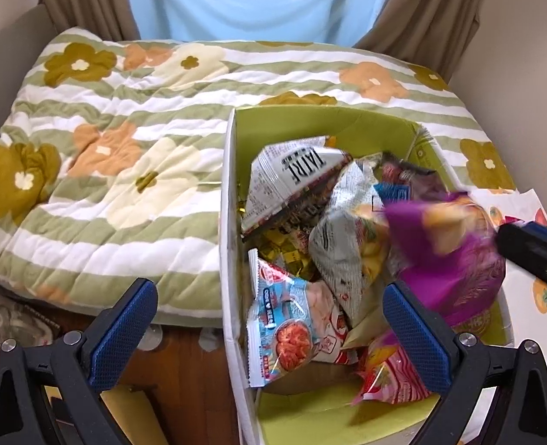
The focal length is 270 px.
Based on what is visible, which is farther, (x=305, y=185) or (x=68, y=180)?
(x=68, y=180)

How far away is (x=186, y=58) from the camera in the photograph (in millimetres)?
911

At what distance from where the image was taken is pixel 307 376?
0.890 feet

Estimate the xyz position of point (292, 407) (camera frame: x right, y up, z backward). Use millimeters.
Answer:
(21, -198, -236)

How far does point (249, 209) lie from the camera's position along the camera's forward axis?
0.277 m

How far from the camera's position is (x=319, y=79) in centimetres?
97.3

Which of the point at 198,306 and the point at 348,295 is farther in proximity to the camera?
the point at 198,306

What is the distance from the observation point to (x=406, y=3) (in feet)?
2.944

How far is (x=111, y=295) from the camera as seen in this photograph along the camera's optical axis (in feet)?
1.648

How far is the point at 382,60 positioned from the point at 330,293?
1.340 metres

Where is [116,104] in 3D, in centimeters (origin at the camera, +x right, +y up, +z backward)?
(-56.7, 41.9, -77.1)

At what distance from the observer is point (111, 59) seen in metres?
0.837

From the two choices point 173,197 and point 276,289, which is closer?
point 276,289

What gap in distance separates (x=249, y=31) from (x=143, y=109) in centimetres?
75.7

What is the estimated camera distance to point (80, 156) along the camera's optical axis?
0.638 metres

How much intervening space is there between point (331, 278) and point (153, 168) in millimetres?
604

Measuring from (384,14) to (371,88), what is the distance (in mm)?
523

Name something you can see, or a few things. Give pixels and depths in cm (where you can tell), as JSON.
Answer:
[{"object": "floral striped quilt", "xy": [98, 166], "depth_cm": 64.6}, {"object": "silver bag", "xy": [298, 183], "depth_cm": 25.7}, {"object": "blue shrimp packet", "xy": [293, 327], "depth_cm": 22.5}, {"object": "green-lined cardboard box", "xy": [315, 431]}]
